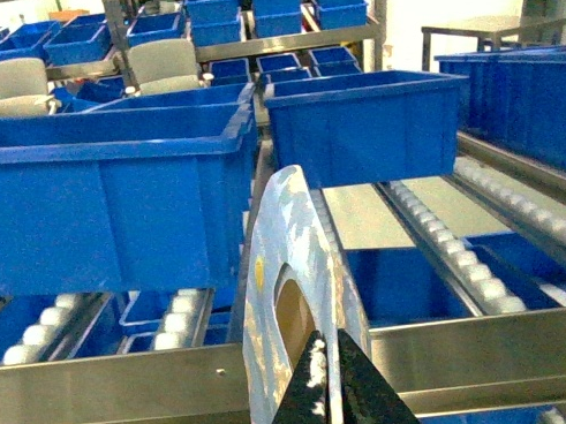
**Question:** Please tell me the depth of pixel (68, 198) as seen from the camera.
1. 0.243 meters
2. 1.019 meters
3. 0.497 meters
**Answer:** 3

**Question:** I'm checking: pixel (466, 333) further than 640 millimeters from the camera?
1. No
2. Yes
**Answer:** 1

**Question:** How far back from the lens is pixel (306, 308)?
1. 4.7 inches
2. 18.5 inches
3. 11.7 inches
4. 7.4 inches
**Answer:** 1

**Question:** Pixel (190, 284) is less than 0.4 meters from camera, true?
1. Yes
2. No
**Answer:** 2

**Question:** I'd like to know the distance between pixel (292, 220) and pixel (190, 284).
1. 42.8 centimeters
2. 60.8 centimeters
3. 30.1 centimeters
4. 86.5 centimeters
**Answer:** 1

